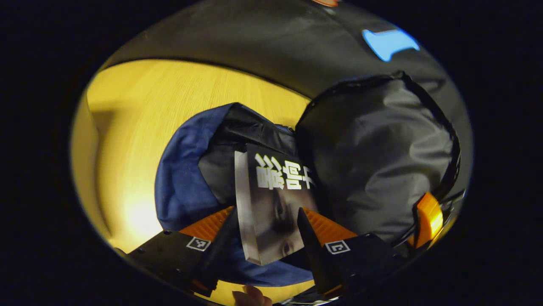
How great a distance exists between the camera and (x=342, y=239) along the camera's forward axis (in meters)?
0.071

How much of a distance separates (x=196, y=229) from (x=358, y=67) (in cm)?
51.4

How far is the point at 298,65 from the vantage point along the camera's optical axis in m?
0.289

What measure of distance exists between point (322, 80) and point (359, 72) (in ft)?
0.438

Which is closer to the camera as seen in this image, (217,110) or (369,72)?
(217,110)

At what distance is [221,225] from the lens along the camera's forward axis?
98 mm

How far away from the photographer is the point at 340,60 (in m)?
0.248

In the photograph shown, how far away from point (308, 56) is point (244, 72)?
19.0 cm

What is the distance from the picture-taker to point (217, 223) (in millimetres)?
100

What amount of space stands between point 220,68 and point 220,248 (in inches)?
16.46

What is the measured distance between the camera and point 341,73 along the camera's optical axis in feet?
0.989

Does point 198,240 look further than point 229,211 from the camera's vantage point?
No

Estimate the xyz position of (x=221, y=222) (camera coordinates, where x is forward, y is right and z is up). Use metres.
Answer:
(0.102, -0.044, -0.070)

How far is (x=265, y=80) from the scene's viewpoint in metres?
0.364

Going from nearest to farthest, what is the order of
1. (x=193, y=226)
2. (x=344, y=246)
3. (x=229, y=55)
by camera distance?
1. (x=344, y=246)
2. (x=193, y=226)
3. (x=229, y=55)

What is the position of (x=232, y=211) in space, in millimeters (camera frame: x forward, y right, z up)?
(127, -40, -69)

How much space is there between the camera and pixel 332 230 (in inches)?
3.44
